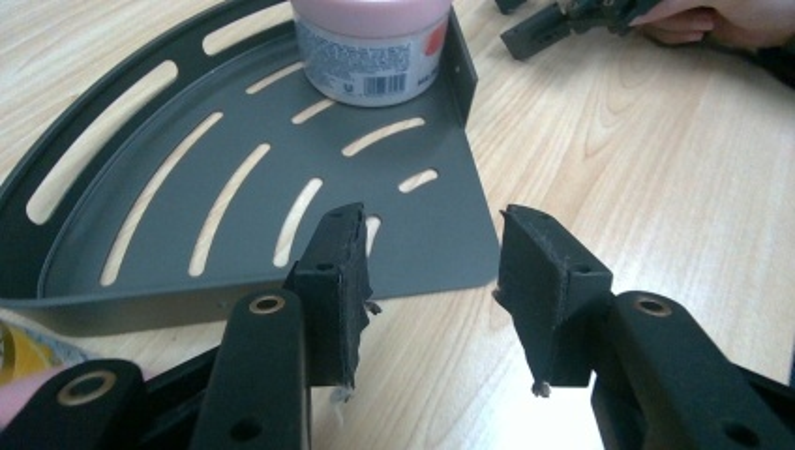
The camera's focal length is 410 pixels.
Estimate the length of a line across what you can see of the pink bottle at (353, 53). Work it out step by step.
Actual size ≈ 8.2 cm
Opposite edges: (300, 53), (439, 53)
Apparent size = 439 - 300 = 139 px
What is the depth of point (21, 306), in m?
0.148
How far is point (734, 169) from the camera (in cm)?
24.9
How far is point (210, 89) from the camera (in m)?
0.255
